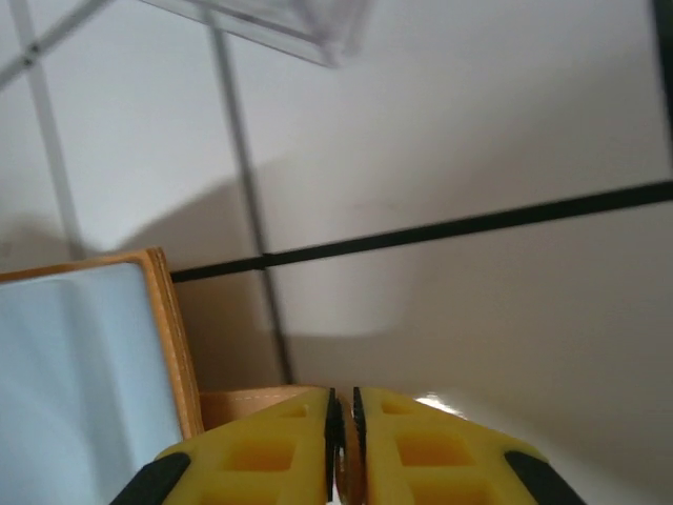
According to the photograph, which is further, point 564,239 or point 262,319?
point 262,319

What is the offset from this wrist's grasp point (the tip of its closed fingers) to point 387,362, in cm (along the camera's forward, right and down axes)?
(1.5, 1.1, -0.7)

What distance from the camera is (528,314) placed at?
0.089 m

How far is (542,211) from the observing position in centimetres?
8.5

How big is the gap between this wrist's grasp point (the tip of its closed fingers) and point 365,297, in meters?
0.029

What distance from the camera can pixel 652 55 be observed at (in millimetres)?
73

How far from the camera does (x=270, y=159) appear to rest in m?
0.117

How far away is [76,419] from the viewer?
6.01 inches

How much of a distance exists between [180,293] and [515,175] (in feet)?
0.370

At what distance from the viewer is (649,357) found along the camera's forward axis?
0.079 meters

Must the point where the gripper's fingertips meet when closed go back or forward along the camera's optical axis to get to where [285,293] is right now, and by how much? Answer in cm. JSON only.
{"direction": "forward", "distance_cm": 2.8}

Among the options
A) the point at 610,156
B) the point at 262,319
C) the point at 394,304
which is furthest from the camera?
the point at 262,319

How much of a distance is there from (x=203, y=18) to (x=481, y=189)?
0.313ft

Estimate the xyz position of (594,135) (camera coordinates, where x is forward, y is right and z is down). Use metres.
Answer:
(0.079, 0.049, -0.023)

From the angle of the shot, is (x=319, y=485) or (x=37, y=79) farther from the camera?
(x=37, y=79)

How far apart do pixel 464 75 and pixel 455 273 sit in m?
0.043

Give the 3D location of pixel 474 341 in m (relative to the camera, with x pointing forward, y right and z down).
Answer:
(0.096, 0.032, 0.020)

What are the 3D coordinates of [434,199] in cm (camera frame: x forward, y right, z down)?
(9.6, 2.3, -1.3)

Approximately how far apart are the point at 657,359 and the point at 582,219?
30 mm

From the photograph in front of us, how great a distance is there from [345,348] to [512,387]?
0.043m

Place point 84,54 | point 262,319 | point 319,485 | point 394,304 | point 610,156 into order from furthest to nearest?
point 84,54
point 262,319
point 394,304
point 610,156
point 319,485

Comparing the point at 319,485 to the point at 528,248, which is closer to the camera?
the point at 319,485

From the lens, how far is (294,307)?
12.0 centimetres

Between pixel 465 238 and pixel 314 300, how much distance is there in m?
0.045

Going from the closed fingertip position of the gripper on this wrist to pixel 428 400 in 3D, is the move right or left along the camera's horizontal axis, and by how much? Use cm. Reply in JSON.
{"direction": "right", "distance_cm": 2.1}

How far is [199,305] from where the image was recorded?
0.140m

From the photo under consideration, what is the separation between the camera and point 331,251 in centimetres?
11.1
